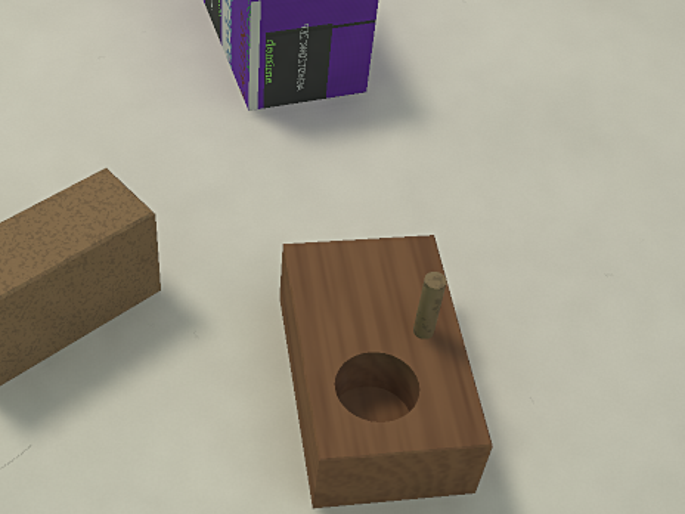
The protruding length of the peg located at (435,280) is 2.2 cm.
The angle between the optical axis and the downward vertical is 42°.
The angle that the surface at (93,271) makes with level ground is 90°.
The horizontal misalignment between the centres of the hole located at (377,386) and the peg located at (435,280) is 2.5 cm.
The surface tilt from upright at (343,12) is 0°.
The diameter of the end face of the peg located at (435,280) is 0.6 cm.
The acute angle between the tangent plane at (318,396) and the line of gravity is 88°.
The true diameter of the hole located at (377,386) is 2.4 cm.
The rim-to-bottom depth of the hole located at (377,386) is 1.7 cm.
